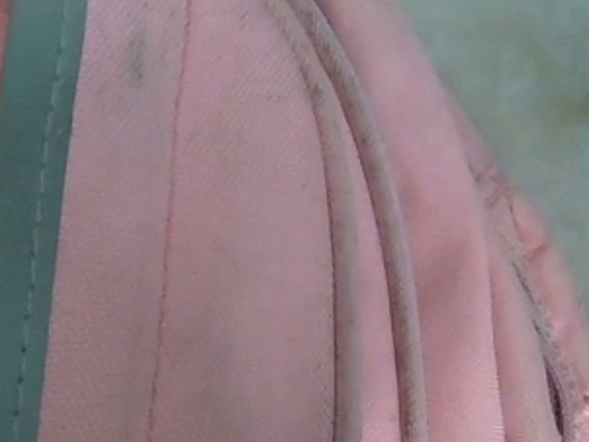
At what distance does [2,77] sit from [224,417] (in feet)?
0.185

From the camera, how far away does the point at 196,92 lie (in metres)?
0.118

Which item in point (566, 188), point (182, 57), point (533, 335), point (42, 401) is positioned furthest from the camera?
point (566, 188)

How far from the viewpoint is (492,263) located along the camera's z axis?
6.53 inches

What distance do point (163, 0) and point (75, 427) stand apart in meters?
0.063

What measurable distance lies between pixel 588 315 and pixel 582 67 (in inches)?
3.31

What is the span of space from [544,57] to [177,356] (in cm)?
20.2

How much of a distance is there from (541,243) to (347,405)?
0.250 ft

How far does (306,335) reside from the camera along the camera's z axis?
0.124m

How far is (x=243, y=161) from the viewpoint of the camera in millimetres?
121

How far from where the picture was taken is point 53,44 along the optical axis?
0.102m

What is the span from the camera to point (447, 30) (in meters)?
0.256

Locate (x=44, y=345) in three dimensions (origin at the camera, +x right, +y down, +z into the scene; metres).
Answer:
(-0.032, 0.016, 0.096)

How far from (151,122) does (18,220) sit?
0.082 ft

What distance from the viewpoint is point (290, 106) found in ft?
0.421

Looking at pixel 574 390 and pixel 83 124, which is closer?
pixel 83 124

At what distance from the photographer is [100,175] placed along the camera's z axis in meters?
0.105

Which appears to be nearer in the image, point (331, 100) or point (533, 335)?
point (331, 100)

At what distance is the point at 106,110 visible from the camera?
107 millimetres

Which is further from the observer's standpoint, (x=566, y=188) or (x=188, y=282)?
(x=566, y=188)

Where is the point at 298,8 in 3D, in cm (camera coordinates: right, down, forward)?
(0.0, -3.5, 13.5)

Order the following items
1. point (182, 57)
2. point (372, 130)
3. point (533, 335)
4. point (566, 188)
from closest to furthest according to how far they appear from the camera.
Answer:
point (182, 57), point (372, 130), point (533, 335), point (566, 188)

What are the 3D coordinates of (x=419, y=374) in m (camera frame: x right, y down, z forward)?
(0.024, 0.029, 0.144)
